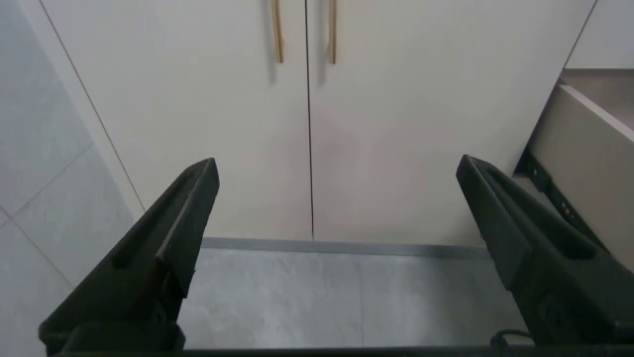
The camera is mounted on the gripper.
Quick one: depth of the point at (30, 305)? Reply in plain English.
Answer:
The distance from the camera to the point at (30, 305) is 52.3 cm.
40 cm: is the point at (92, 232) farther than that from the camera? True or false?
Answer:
True
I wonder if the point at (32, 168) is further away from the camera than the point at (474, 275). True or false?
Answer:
False
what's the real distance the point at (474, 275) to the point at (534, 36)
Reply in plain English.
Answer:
The point at (534, 36) lies at a distance from the point at (474, 275) of about 63.2 cm.
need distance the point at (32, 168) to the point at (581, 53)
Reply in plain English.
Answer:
The point at (581, 53) lies at a distance from the point at (32, 168) of about 92.0 cm.
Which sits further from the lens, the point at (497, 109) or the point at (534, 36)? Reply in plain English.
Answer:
From the camera's viewpoint, the farther of the point at (534, 36) and the point at (497, 109) is the point at (497, 109).
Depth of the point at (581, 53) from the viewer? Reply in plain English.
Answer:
The camera's distance to the point at (581, 53) comes out to 51.1 cm.
